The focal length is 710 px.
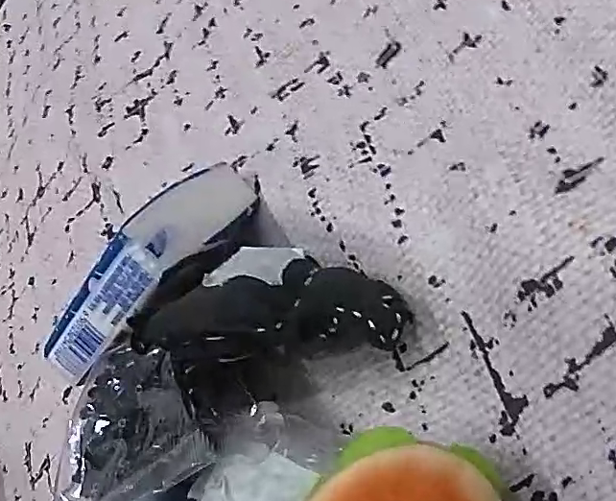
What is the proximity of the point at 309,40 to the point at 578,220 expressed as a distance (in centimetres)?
12.2

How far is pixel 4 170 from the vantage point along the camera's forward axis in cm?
41.0

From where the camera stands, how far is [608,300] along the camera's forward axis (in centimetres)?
13.8

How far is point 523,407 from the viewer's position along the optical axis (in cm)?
14.8

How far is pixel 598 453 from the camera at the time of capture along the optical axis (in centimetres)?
13.3

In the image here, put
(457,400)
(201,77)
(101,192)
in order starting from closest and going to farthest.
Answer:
(457,400), (201,77), (101,192)

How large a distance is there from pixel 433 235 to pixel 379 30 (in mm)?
74

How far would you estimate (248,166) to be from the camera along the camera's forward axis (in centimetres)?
23.7

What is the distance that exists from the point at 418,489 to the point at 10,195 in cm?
34.1

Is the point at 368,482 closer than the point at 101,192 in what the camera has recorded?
Yes

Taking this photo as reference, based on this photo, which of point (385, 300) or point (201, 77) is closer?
point (385, 300)

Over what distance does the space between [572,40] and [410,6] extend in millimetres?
60

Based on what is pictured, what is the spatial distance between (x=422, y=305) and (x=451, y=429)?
32 millimetres

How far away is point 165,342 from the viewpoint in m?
0.177

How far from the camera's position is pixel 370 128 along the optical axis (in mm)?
203

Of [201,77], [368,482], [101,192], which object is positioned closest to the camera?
[368,482]

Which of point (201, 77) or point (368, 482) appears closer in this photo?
point (368, 482)

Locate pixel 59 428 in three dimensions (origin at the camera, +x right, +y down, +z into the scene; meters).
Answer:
(-0.105, 0.071, 0.280)

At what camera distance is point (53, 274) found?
1.051 ft

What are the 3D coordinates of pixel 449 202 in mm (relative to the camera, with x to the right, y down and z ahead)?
(35, -12, 176)

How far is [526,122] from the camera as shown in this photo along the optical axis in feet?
0.546

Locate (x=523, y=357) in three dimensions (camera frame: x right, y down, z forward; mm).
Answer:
(47, 23, 151)

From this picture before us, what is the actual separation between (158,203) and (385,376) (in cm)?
7.7
